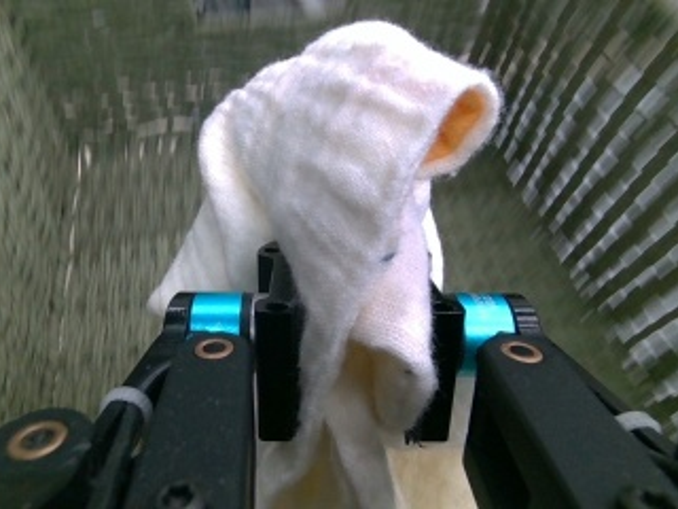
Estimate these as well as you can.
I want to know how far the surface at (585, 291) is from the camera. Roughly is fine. approximately 9 inches
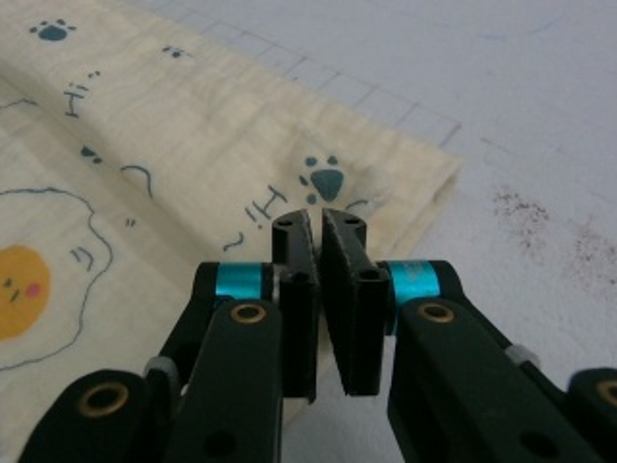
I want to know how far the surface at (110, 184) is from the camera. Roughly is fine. approximately 6 inches
